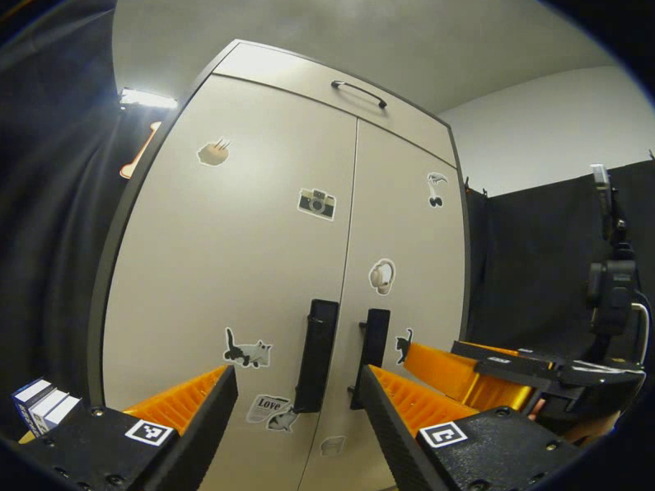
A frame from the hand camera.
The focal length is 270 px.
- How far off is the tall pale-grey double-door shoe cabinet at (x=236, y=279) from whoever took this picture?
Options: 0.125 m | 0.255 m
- 0.255 m
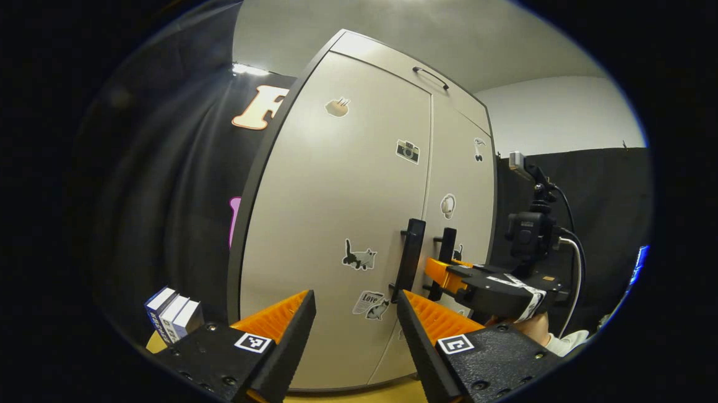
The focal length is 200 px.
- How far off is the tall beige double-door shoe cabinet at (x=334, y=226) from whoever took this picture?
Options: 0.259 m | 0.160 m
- 0.259 m
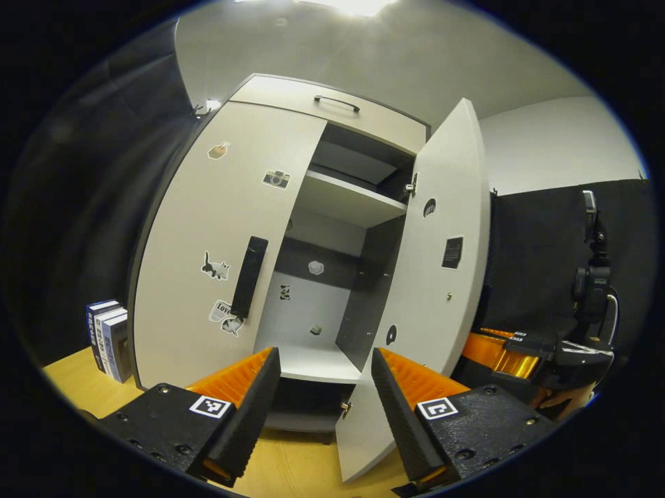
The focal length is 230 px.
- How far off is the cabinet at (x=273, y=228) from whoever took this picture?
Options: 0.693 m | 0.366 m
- 0.366 m
